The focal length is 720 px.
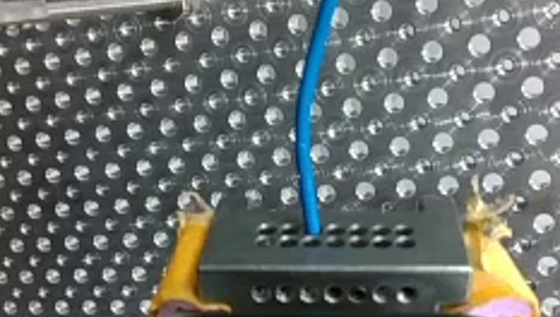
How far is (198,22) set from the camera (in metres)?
0.351

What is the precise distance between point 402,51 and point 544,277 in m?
0.119

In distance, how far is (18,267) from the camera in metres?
0.439

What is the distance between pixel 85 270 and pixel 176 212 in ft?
0.249

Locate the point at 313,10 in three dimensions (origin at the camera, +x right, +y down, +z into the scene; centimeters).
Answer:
(1.5, -6.6, 32.4)

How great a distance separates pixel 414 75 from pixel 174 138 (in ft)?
0.422

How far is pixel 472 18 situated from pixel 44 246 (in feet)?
0.897

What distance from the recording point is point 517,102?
29.8 centimetres

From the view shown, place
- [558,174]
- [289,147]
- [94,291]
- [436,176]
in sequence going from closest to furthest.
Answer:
[558,174]
[436,176]
[289,147]
[94,291]

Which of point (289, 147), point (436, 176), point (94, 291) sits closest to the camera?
point (436, 176)

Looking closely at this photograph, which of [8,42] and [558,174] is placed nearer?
[558,174]

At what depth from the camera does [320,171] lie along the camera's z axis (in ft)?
1.128

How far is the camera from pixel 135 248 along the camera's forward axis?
0.400 meters

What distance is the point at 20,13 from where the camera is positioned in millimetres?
235

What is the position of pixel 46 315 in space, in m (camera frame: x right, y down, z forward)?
(-0.140, 0.095, 0.441)

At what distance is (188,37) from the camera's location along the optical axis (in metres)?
0.354

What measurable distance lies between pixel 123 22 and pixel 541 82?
0.662ft

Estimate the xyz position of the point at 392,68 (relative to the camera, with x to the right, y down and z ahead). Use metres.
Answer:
(0.050, -0.040, 0.317)

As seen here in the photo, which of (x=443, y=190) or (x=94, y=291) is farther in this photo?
(x=94, y=291)

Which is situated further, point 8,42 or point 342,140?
point 8,42

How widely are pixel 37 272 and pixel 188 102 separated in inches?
6.08

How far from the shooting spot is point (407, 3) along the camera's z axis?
1.008ft

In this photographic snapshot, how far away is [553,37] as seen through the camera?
0.286 metres
